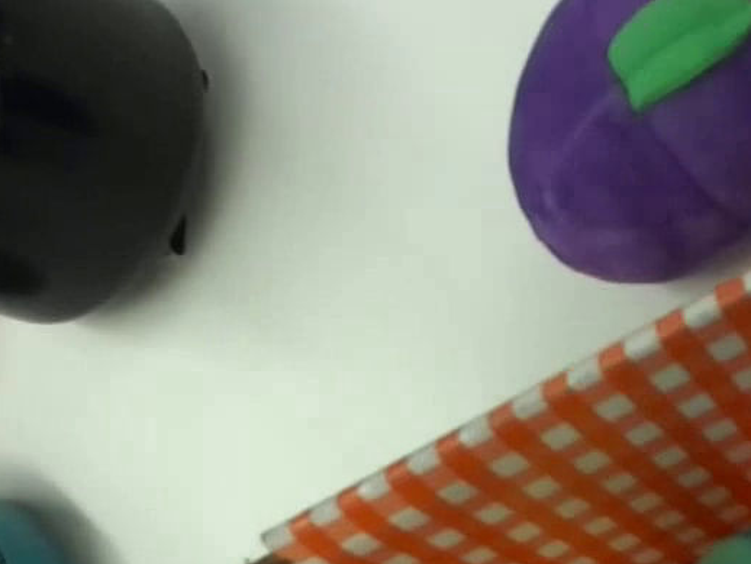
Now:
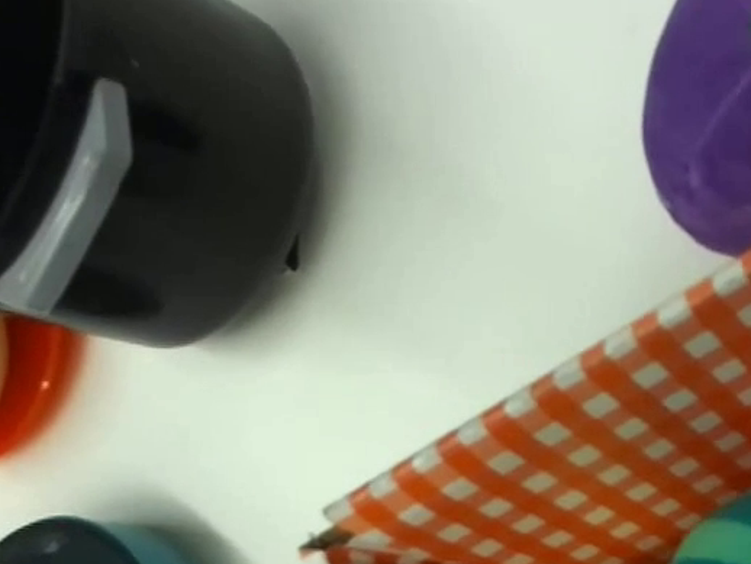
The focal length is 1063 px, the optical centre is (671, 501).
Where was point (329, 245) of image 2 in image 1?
[218, 232]
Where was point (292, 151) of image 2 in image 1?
[180, 137]
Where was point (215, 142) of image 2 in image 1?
[95, 122]
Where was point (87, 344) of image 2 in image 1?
out of view
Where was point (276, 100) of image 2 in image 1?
[167, 85]
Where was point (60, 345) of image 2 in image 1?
out of view
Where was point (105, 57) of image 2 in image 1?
out of view
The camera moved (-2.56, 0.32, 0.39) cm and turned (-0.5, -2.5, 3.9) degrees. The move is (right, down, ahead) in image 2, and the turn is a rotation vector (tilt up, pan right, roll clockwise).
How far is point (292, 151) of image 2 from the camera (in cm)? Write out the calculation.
Match in image 1: (180, 137)
Lens distortion: small
Without the rotation = (180, 137) rotated by (0.5, 2.5, -3.9) degrees = (211, 166)
Shift in x = 211 - 292 = -81 px
Pixels from centre = 211 - 671 = -460 px
Depth = (focal length * move right - pixels from centre * move ahead) / shift = (1063 * (-2.56) - (-460) * 0.39) / (-81) = (-2721.28 - (-179.4)) / (-81) = -2541.88 / (-81) = 31.4 cm
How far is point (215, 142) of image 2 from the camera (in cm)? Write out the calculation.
Match in image 1: (95, 122)
Lens distortion: small
Without the rotation = (95, 122) rotated by (0.5, 2.5, -3.9) degrees = (128, 158)
Shift in x = 128 - 215 = -87 px
Pixels from centre = 128 - 671 = -543 px
Depth = (focal length * move right - pixels from centre * move ahead) / shift = (1063 * (-2.56) - (-543) * 0.39) / (-87) = (-2721.28 - (-211.77)) / (-87) = -2509.51 / (-87) = 28.8 cm
